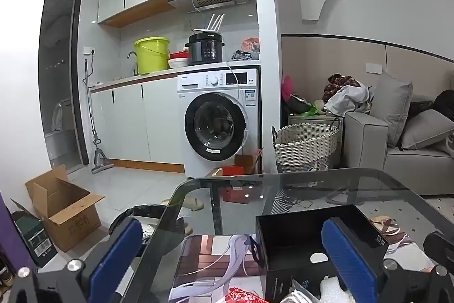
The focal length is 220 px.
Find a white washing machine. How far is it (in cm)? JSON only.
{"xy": [219, 102], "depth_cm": 138.7}
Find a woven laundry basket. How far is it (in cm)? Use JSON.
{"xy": [304, 146], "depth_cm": 115.9}
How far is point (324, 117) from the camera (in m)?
1.488
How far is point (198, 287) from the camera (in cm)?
26.7
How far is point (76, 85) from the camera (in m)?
1.686
